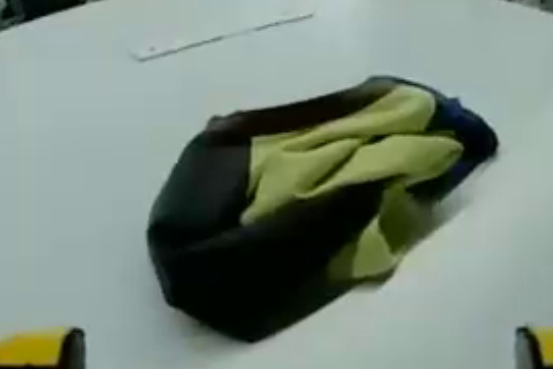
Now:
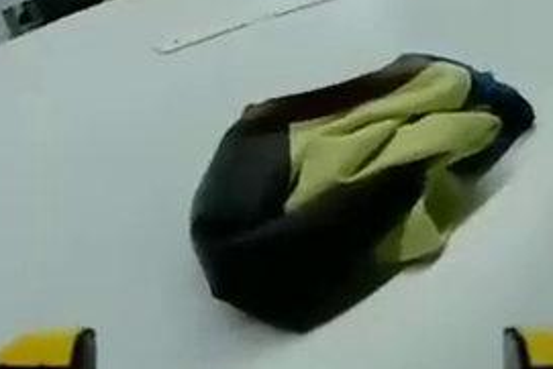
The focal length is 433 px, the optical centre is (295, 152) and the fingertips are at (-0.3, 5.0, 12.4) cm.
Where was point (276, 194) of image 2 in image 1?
[234, 206]
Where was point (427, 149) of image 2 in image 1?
[384, 170]
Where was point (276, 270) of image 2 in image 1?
[229, 280]
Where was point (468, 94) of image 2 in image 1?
[431, 119]
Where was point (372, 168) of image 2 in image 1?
[329, 185]
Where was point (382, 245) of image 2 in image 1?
[335, 262]
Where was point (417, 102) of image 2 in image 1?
[379, 124]
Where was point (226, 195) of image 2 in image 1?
[185, 204]
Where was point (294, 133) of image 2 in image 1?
[256, 147]
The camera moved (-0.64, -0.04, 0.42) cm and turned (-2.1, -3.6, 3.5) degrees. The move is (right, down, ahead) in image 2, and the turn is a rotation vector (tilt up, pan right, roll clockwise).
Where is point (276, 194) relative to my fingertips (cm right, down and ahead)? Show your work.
In image 1: (234, 206)
Lens distortion: too large to triangulate
Depth by eye ~ 22.1 cm
Right of the camera = (x - centre x) * depth / focal length = (276 - 295) * 22.1 / 433 = -1.0 cm
Down from the camera = (y - centre y) * depth / focal length = (194 - 152) * 22.1 / 433 = 2.1 cm
Offset = (right, down, depth) - fingertips = (-1.0, 2.1, 22.1) - (-0.3, 5.0, 12.4) = (-0.7, -2.9, 9.7) cm
Between the fingers? no
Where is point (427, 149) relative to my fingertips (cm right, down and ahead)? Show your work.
In image 1: (384, 170)
Lens distortion: too large to triangulate
Depth by eye ~ 22.8 cm
Right of the camera ~ 7.2 cm
Down from the camera ~ -0.2 cm
Offset = (right, down, depth) - fingertips = (7.2, -0.2, 22.8) - (-0.3, 5.0, 12.4) = (7.5, -5.2, 10.4) cm
Between the fingers? no
